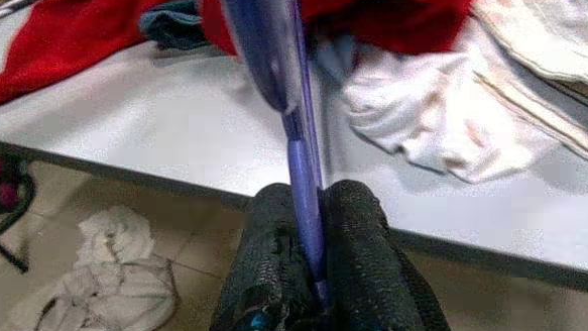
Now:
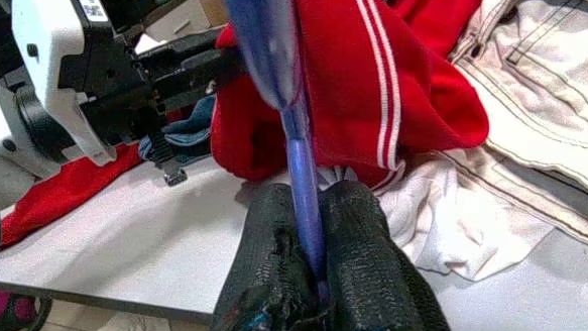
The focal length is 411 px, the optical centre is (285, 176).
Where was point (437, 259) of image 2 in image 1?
[436, 159]
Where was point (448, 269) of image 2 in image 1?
[446, 169]
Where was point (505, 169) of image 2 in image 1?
[522, 83]
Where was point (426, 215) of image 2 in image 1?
[432, 113]
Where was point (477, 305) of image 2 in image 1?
[469, 204]
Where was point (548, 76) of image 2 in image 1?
out of view
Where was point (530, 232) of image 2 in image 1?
[535, 144]
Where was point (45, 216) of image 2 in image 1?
[36, 82]
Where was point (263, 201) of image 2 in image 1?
on the gripper
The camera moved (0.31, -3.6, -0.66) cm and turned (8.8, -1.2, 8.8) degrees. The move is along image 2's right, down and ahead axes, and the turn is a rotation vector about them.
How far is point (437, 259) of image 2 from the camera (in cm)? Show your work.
In image 1: (436, 159)
Lens distortion: small
Without the rotation = (436, 159) rotated by (-8.8, 1.2, -8.8) degrees = (446, 198)
Disparity in y = 198 - 259 = -61 px
Pixels from centre = 198 - 176 = 22 px
Depth = (focal length * move down - pixels from centre * move ahead) / disparity = (411 * (-3.6) - 22 * (-0.66)) / (-61) = (-1479.6 - (-14.52)) / (-61) = -1465.08 / (-61) = 24.0 cm
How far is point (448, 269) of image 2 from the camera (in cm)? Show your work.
In image 1: (446, 169)
Lens distortion: small
Without the rotation = (446, 169) rotated by (-8.8, 1.2, -8.8) degrees = (459, 207)
Disparity in y = 207 - 269 = -62 px
Pixels from centre = 207 - 176 = 31 px
Depth = (focal length * move down - pixels from centre * move ahead) / disparity = (411 * (-3.6) - 31 * (-0.66)) / (-62) = (-1479.6 - (-20.46)) / (-62) = -1459.14 / (-62) = 23.5 cm
